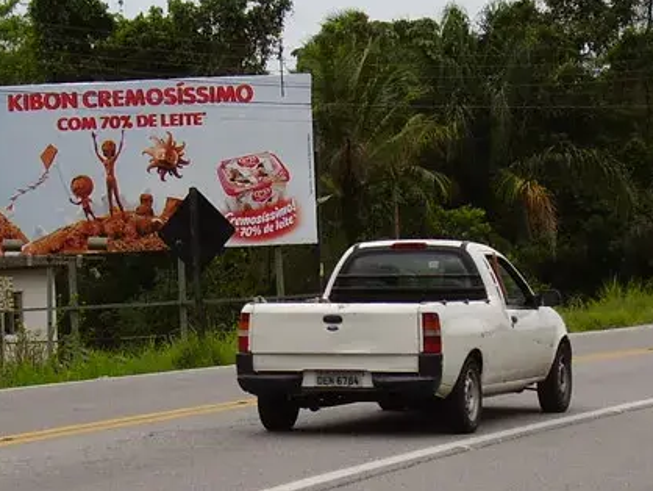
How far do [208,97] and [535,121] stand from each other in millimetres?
17161

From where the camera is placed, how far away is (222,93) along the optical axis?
4008cm

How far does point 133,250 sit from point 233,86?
4410 millimetres

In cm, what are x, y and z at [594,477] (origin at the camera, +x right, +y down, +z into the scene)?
(181, 157, 1175)

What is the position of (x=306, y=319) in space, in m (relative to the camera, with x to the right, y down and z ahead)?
(-0.16, 0.60, 14.16)

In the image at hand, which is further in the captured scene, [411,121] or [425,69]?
[425,69]

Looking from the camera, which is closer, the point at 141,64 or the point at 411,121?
the point at 411,121

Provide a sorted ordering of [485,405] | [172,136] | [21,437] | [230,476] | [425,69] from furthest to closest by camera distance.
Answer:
[425,69] → [172,136] → [485,405] → [21,437] → [230,476]

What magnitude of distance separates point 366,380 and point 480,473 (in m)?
2.31

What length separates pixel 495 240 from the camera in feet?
171

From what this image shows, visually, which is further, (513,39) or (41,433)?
(513,39)

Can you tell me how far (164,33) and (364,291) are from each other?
41596 millimetres

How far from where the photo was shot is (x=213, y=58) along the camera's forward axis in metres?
56.8

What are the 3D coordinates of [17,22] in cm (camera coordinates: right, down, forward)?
(-1235, -890, 6978)

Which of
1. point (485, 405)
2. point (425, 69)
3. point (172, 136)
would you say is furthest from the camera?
point (425, 69)

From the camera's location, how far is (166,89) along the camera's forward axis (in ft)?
131

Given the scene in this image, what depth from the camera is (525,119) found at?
5408cm

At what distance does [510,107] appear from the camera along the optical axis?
5308 cm

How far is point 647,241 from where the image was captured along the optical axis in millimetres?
54165

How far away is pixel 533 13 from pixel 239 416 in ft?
153

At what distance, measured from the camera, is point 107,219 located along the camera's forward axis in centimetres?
4006

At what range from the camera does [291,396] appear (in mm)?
14389

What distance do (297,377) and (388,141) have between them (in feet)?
98.6
